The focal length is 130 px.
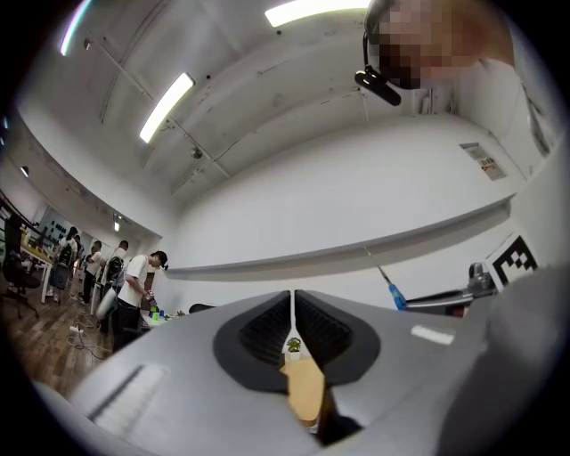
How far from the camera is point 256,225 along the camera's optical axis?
4.226 ft

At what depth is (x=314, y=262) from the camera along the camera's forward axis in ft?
3.316

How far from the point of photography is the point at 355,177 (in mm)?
1032

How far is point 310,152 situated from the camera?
1.494 meters

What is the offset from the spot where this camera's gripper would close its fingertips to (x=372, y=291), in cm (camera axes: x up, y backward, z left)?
(-37.1, -61.8, -55.2)

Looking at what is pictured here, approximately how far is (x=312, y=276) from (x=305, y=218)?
454 millimetres

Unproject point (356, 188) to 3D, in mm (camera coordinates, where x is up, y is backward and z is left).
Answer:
(304, -980, -566)

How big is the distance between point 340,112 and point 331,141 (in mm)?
439

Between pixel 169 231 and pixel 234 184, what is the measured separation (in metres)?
1.988

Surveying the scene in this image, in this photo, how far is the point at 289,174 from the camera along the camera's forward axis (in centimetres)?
146.1

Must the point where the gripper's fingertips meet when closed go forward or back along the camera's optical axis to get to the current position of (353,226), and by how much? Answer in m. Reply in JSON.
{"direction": "forward", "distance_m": 0.744}

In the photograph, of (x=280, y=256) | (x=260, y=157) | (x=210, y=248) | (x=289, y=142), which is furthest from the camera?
(x=260, y=157)

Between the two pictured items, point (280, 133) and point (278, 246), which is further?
point (280, 133)

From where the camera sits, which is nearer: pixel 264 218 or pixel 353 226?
pixel 353 226

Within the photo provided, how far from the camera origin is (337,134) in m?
1.460

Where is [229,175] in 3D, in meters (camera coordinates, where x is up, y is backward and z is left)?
(0.876, -2.148, 0.982)

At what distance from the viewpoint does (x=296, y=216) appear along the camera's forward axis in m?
1.119

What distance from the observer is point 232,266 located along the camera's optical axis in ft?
4.254

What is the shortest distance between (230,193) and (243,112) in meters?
1.199

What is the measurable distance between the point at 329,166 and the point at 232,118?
1.582 meters

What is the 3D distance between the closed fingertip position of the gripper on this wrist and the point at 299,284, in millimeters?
961

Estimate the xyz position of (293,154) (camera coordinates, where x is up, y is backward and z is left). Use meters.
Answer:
(0.943, -1.635, -0.098)

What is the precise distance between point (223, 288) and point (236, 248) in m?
0.501

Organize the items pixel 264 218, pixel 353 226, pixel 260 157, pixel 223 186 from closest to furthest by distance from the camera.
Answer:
pixel 353 226
pixel 264 218
pixel 260 157
pixel 223 186

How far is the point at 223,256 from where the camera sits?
1295mm

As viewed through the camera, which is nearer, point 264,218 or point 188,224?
point 264,218

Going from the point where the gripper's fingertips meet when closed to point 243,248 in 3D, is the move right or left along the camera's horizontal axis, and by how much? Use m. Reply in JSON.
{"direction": "left", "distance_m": 0.406}
